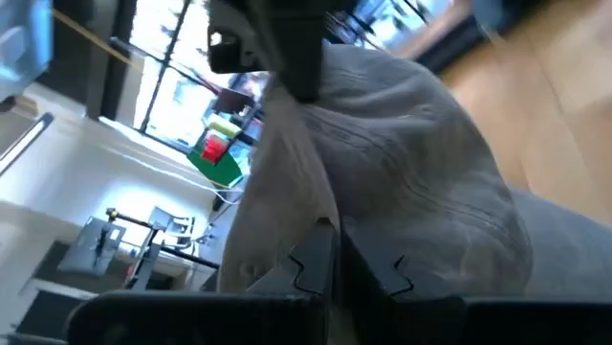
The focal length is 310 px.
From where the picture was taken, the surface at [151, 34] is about 3.45 m away.
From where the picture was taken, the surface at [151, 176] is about 4.57 m away.
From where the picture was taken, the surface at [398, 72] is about 0.16 m away.
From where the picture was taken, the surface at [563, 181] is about 0.27 m away.
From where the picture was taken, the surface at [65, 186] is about 3.86 m away.
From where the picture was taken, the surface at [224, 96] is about 2.70 m away.
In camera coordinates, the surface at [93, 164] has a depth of 4.11 m.
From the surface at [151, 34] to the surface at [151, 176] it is 2.02 m.
